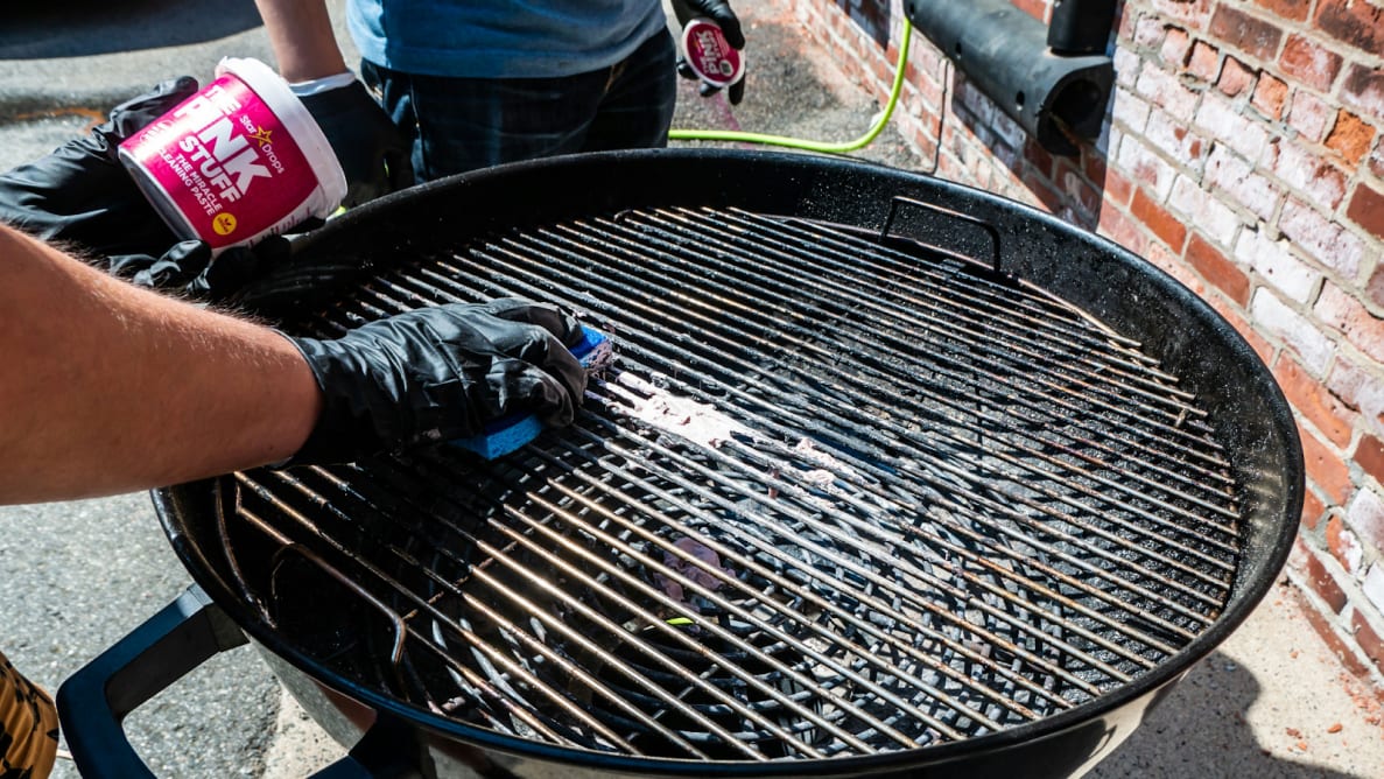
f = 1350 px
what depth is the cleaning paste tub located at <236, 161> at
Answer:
92.3 cm.
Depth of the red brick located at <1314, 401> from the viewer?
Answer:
120.1 cm.
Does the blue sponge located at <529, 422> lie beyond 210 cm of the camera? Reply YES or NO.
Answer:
NO.
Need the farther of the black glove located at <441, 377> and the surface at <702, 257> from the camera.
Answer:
The surface at <702, 257>.
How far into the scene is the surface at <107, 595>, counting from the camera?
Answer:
132.0 cm.
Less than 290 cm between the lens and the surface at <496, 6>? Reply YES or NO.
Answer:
YES.
